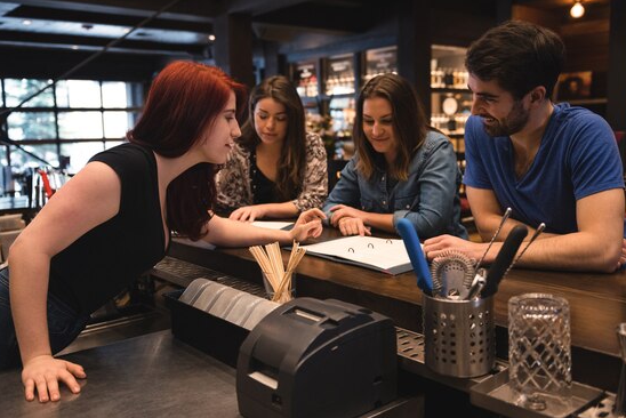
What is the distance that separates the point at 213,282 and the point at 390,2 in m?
7.79

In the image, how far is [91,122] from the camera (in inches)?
508

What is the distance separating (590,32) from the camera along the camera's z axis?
6584 millimetres

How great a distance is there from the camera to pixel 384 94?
7.16 feet

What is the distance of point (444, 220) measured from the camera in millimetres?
2111

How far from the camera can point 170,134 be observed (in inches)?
54.8

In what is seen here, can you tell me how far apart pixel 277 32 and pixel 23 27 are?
4018mm

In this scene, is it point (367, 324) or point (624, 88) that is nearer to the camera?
point (367, 324)

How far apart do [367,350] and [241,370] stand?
219 millimetres

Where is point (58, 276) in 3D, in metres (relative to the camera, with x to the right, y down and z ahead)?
(-0.57, 0.15, 1.35)

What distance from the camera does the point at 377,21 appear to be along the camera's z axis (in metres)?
8.73

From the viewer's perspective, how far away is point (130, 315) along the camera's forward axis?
188cm

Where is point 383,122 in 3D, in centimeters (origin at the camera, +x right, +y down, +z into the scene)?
(26, -32, 220)

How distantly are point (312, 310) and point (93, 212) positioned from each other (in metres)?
0.54

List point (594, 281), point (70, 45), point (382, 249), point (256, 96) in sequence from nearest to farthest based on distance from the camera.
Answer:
1. point (594, 281)
2. point (382, 249)
3. point (256, 96)
4. point (70, 45)

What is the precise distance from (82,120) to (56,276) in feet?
40.5

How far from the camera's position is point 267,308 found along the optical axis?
1.22m

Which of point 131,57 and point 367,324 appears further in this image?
point 131,57

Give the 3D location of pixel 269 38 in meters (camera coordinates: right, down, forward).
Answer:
(-0.68, -2.64, 9.28)

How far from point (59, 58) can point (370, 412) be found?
12.4 m

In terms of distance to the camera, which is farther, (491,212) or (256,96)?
(256,96)

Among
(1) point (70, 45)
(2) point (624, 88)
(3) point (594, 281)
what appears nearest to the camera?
(3) point (594, 281)

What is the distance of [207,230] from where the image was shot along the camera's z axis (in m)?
1.77
